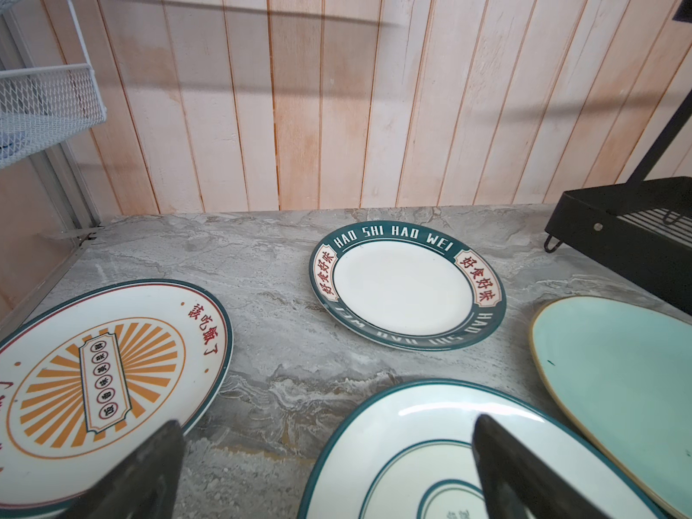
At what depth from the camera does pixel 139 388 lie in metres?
0.203

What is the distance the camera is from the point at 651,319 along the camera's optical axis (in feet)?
0.971

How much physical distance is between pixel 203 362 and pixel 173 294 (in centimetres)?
8.5

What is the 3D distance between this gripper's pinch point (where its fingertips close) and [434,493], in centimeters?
12.8

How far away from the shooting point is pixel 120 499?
0.061 metres

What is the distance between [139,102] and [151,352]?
1.039 feet

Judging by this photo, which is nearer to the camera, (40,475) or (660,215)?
(40,475)

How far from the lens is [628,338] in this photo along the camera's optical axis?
0.964 ft

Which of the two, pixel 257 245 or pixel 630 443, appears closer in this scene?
pixel 630 443

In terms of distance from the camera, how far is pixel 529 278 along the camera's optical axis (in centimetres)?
36.5

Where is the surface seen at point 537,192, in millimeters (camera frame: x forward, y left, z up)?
(562, -350, 114)

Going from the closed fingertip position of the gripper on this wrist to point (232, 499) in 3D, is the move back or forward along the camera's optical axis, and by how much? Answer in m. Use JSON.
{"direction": "forward", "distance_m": 0.071}

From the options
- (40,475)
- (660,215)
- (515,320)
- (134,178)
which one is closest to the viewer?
(40,475)

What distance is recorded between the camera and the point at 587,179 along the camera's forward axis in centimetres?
57.0

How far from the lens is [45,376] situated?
201 mm

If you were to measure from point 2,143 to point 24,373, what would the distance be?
0.160m

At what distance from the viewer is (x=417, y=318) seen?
0.289 metres

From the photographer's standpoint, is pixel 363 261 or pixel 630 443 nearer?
pixel 630 443

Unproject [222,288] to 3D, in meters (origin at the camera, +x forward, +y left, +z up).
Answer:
(0.303, 0.133, -0.029)

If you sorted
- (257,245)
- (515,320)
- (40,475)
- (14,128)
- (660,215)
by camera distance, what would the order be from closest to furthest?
(40,475) → (14,128) → (515,320) → (257,245) → (660,215)

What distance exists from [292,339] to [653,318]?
34.4 centimetres

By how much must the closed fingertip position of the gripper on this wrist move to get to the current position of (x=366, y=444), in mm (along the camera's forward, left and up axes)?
(89, -19, -56)

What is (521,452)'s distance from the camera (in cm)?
7.6

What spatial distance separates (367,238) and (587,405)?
253mm

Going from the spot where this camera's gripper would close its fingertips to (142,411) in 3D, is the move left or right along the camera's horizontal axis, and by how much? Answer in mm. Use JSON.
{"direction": "left", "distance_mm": 135}

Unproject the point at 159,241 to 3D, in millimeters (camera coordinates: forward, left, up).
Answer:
(362, 241, 22)

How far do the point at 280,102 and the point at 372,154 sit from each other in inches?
6.06
